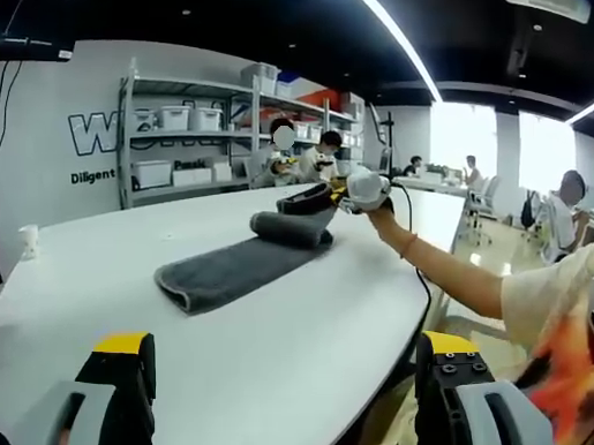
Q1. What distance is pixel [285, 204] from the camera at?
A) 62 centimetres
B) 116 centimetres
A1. A

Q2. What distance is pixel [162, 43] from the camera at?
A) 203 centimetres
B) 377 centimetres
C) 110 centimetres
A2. A

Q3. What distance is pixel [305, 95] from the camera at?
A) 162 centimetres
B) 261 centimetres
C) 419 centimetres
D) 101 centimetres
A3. C

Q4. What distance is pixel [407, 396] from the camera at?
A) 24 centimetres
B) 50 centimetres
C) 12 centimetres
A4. A

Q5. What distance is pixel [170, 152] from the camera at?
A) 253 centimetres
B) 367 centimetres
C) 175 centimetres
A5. A

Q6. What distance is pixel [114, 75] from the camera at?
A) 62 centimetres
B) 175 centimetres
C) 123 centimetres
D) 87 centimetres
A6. B

